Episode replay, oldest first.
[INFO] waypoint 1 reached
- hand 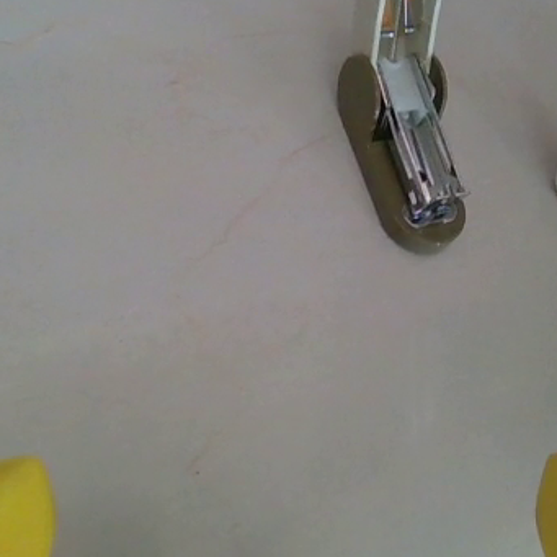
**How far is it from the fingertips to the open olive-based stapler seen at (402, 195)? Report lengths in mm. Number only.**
123

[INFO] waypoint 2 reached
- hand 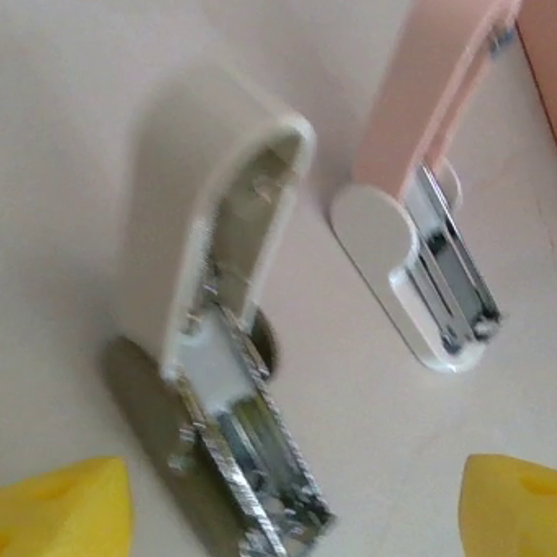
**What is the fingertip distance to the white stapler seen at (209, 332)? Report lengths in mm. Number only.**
43

